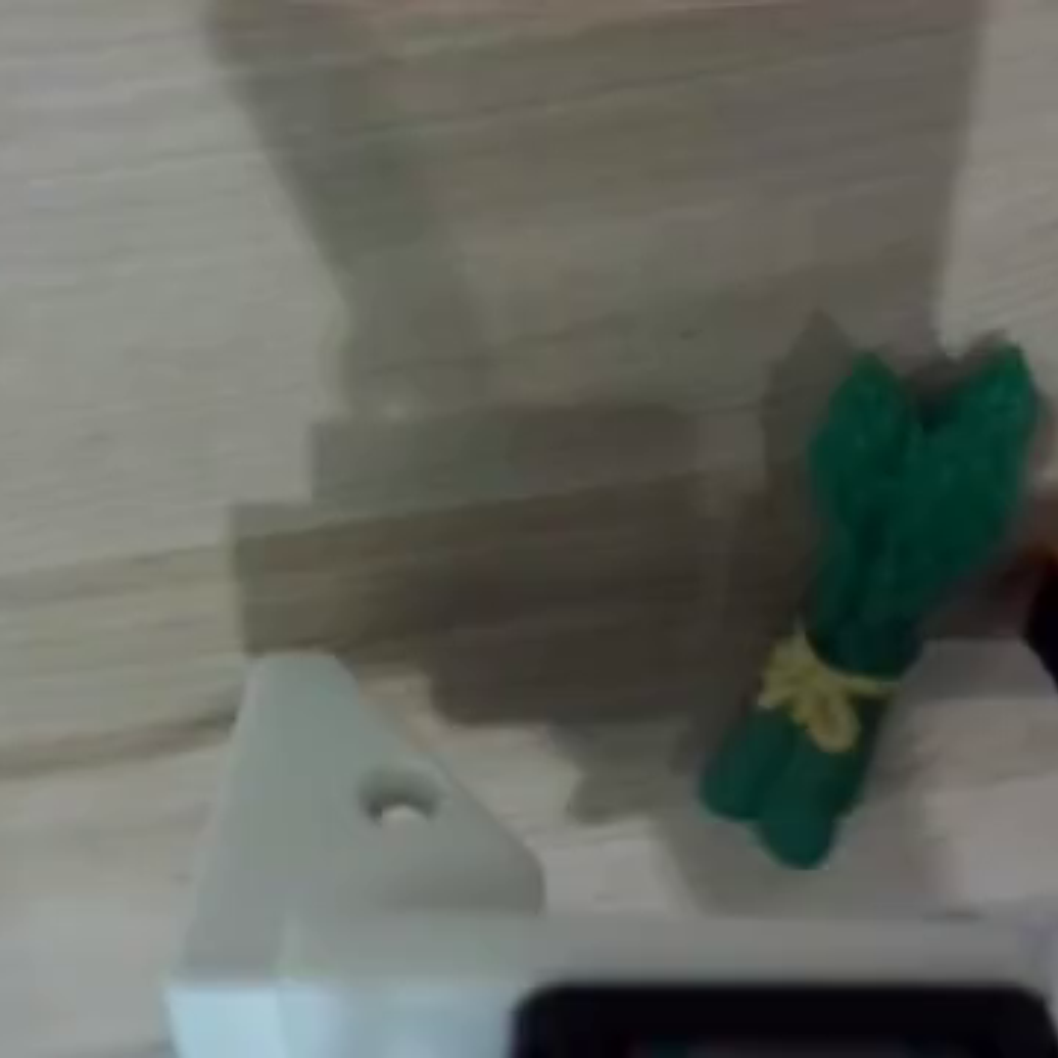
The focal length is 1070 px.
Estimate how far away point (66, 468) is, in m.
0.167
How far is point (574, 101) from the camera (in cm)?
14.5
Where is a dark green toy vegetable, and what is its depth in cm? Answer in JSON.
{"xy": [877, 592], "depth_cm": 17.0}
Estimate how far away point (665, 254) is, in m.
0.157
